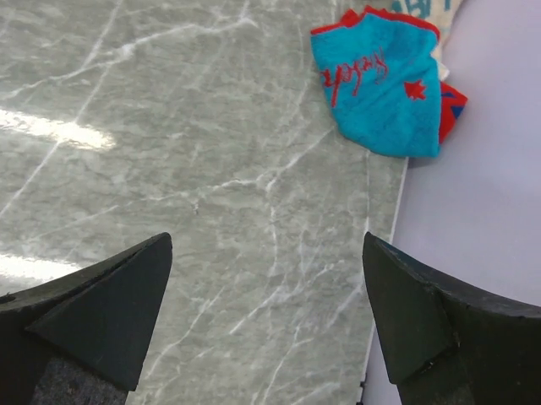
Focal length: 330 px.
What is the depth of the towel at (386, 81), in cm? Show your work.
Physical size ≈ 13.8 cm
Edges: (322, 81), (439, 81)
Apparent size = 439 - 322 = 117 px
Depth = focal length · physical size / apparent size = 330 · 13.8 / 117 = 38.9 cm
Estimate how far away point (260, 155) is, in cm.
40.0
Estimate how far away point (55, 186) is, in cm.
34.3
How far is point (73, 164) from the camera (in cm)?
34.7
